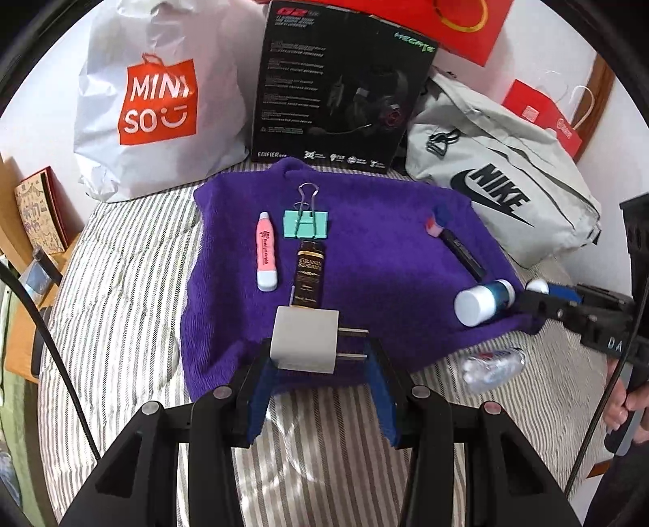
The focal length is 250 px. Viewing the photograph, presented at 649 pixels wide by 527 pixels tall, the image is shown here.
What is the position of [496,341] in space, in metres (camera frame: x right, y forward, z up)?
(0.197, 0.224, -0.067)

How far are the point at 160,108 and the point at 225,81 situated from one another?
71mm

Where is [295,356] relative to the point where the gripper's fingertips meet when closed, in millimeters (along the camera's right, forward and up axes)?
(-11, -30, 3)

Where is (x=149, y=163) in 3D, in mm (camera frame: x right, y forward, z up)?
(-185, 199, 127)

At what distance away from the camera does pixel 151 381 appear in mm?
146

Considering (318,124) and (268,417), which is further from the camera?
(318,124)

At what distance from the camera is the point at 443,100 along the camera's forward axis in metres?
0.235

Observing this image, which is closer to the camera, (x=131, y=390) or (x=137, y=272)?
(x=131, y=390)

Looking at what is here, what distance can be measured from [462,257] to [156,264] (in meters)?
0.338

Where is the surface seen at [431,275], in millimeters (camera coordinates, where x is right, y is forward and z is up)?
(119, 251, 6)

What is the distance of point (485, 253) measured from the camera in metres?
0.274

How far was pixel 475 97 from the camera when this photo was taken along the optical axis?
0.723 ft

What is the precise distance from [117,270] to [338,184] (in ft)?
0.848

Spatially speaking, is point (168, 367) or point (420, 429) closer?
point (420, 429)

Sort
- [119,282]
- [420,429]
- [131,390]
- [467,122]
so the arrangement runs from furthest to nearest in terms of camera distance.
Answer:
[467,122] > [119,282] > [131,390] > [420,429]

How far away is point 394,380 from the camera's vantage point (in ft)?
0.275

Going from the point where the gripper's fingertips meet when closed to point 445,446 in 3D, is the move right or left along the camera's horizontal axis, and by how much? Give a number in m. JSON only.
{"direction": "right", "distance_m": 0.034}

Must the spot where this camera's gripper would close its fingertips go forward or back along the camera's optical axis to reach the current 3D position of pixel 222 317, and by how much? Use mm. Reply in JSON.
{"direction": "forward", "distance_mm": 29}

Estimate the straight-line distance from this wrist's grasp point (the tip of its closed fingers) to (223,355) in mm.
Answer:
61

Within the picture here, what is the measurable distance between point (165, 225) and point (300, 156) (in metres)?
0.200

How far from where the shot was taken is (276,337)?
104 mm

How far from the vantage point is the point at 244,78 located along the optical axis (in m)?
0.209

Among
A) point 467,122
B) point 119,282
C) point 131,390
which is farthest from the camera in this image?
point 467,122

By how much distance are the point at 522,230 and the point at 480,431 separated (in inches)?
14.01

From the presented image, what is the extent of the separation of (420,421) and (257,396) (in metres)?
0.055

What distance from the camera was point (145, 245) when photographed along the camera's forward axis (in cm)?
21.1

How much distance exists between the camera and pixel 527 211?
0.259 metres
